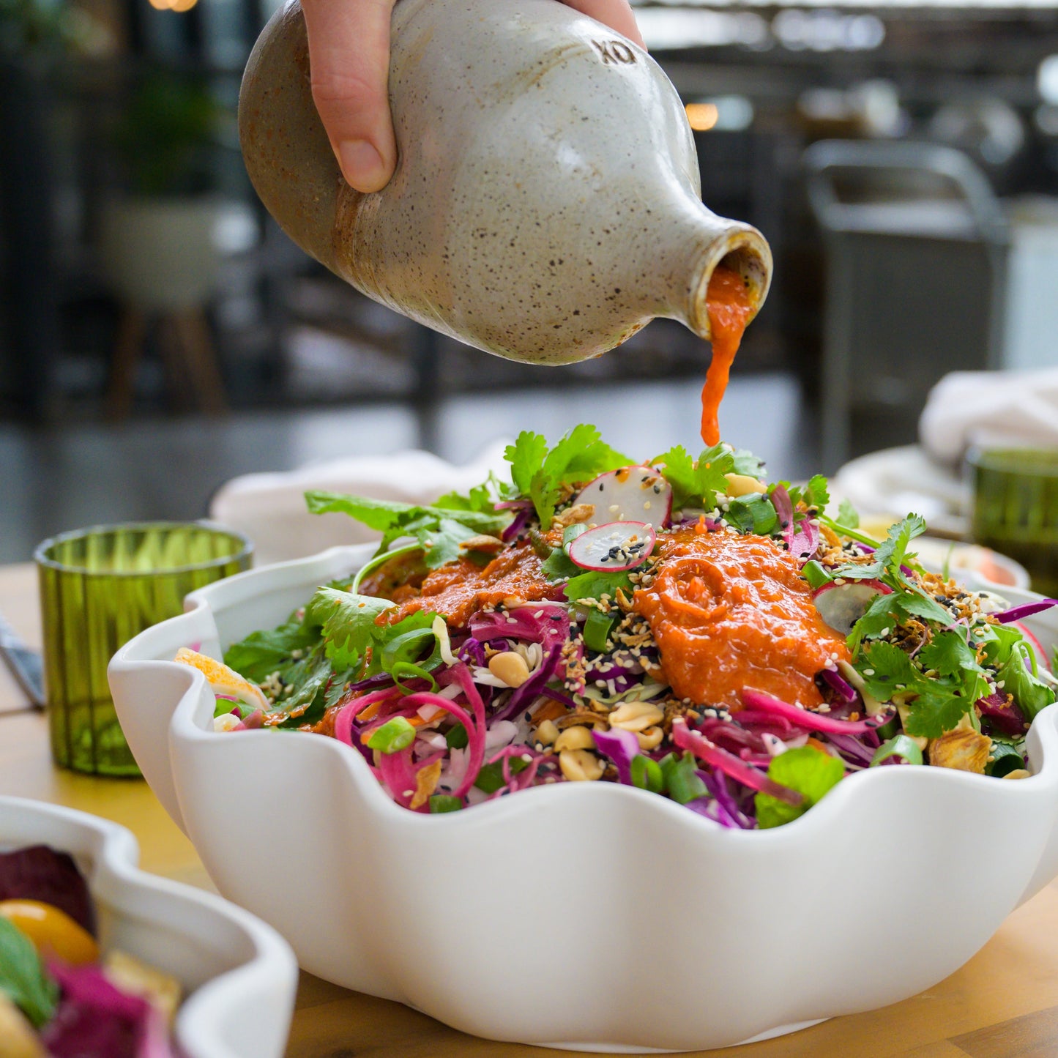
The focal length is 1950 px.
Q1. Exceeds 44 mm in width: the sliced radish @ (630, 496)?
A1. No

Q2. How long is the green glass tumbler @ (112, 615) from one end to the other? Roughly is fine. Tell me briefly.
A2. Roughly 93 mm.

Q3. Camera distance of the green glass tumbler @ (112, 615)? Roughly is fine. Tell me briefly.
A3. Approximately 691 mm.

